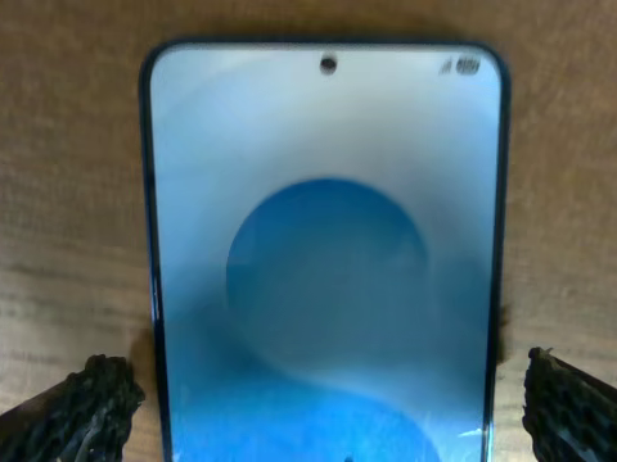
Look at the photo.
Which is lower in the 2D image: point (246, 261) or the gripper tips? the gripper tips
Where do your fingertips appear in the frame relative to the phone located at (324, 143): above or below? below
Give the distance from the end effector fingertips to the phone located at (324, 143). 53 millimetres
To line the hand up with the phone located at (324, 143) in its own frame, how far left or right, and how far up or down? left: 1 millimetre, then up: 50 millimetres
